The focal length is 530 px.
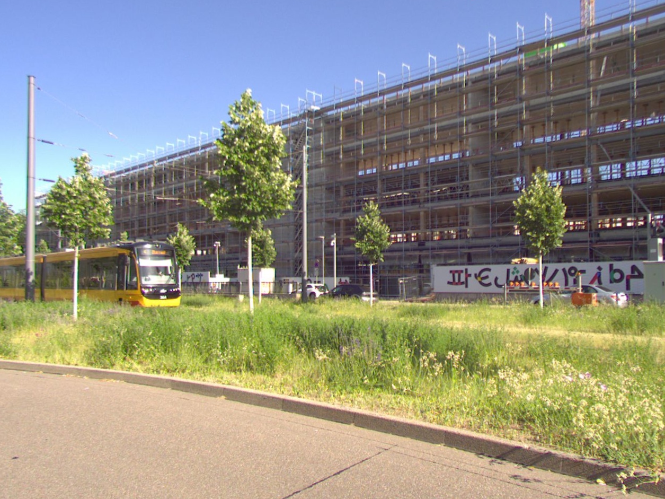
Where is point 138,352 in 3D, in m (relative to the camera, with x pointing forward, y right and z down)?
(8.82, -3.17, 1.65)

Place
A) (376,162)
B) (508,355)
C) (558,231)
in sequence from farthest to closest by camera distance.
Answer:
(376,162)
(558,231)
(508,355)

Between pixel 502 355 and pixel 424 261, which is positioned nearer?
pixel 502 355

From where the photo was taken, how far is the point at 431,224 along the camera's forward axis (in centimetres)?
5617

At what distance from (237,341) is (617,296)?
1921 cm

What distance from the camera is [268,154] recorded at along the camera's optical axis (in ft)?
38.5

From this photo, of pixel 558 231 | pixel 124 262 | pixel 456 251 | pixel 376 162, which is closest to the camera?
pixel 558 231

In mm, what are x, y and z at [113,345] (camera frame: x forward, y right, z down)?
(8553, -3468, 1483)

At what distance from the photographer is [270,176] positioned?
39.0 ft

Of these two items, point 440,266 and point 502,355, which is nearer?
point 502,355

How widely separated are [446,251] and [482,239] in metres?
4.04

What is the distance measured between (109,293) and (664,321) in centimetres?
2356

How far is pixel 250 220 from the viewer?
1173 centimetres

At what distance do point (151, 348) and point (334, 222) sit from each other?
49.9m

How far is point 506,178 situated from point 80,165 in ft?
113

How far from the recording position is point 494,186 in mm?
51011

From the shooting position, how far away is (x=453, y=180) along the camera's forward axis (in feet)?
177

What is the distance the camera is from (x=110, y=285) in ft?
87.3

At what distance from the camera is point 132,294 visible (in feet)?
83.6

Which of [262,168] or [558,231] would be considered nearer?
[262,168]

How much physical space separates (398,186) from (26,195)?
40644mm

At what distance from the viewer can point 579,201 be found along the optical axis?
43.7 metres

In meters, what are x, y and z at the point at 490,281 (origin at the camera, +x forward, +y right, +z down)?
(38.38, 11.74, 2.26)
